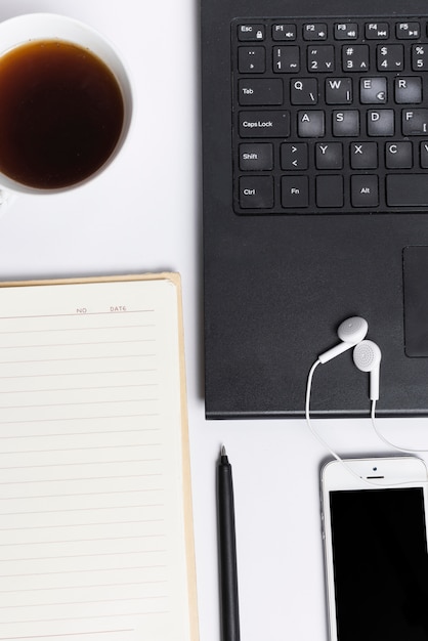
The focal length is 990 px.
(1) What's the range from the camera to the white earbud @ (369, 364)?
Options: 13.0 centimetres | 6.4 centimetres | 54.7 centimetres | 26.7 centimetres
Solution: 54.7 centimetres
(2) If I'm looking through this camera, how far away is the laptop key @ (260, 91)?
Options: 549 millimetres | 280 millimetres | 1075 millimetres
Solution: 549 millimetres
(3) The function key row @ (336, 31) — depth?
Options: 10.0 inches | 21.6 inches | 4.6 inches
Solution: 21.6 inches
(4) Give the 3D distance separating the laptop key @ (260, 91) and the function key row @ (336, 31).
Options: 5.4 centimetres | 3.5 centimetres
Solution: 5.4 centimetres
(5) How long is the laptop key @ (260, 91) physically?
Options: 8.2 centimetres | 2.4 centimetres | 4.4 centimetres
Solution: 2.4 centimetres
